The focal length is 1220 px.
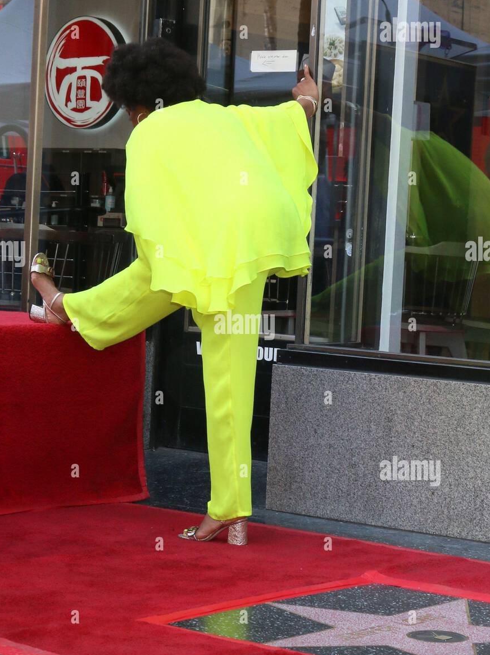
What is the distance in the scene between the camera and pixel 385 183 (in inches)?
224

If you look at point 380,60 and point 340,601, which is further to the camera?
point 380,60

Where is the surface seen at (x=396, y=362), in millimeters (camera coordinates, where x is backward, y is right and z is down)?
(-5455, 676, 156)

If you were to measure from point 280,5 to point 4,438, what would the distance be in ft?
9.54

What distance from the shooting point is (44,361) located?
540 cm

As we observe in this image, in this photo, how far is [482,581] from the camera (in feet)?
14.5

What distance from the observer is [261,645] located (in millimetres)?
3469

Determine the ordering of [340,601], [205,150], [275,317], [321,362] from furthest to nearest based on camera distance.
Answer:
[275,317]
[321,362]
[205,150]
[340,601]

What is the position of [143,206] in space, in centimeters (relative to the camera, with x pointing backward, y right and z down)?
(-479, -40, -47)

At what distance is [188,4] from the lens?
7.04 meters

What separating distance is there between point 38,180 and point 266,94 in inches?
55.9

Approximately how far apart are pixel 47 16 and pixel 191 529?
11.4 feet

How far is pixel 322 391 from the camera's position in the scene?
5.57 m

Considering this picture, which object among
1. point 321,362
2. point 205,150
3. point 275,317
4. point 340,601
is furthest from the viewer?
point 275,317

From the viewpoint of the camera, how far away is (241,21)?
6.86m

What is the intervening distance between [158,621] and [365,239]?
2540mm

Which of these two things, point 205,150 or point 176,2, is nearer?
point 205,150

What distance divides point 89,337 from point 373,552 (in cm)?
158

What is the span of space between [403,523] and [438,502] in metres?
0.19

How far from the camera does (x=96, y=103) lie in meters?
7.17

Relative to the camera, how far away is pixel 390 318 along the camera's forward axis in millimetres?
5635

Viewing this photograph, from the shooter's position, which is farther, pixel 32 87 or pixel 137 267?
pixel 32 87

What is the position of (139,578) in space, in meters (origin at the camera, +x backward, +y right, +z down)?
(-4.28, -0.37, 0.88)
